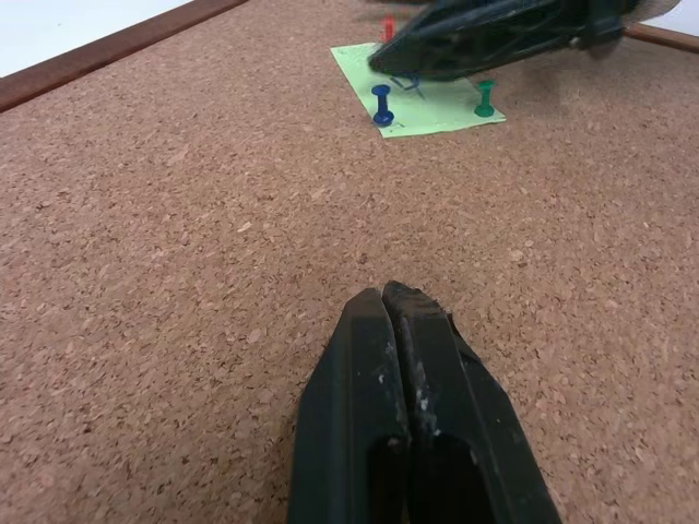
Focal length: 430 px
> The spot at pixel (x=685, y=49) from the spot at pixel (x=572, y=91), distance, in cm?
I'd say 9.9 cm.
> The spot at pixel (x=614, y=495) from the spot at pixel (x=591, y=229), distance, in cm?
I'd say 7.7 cm.
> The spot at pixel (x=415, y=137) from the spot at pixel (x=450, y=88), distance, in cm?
I'd say 4.1 cm.
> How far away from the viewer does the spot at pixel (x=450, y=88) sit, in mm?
About 181 mm.
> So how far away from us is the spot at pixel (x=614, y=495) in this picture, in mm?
It's about 82 mm away.
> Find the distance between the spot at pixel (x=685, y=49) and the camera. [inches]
9.0 in, roughly.
